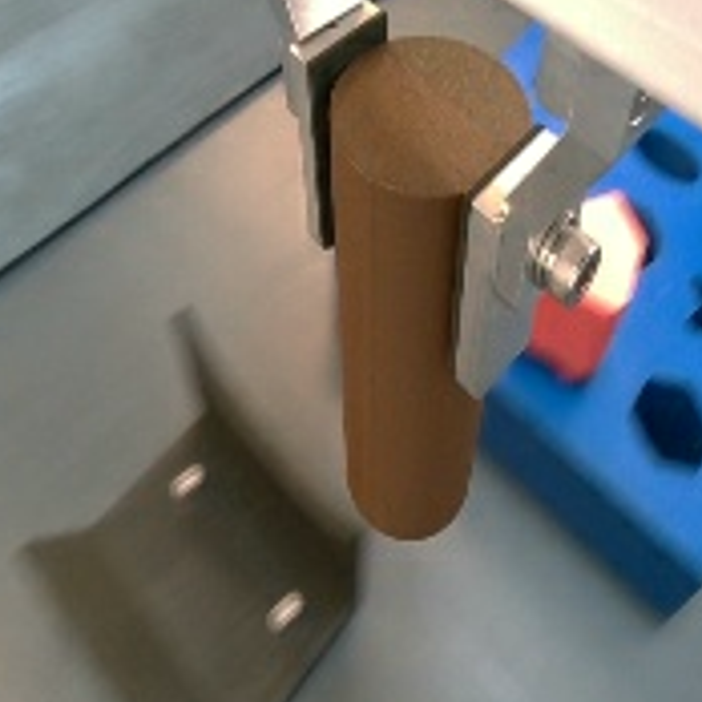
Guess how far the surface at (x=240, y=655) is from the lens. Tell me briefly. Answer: Roughly 29.9 cm.
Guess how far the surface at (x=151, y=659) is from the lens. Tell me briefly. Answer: Roughly 28.5 cm.
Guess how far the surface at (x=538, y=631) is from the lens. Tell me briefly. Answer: Roughly 31.1 cm.
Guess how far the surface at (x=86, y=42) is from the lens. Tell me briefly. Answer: Roughly 42.5 cm.
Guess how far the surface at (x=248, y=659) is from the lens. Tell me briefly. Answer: Roughly 29.8 cm.
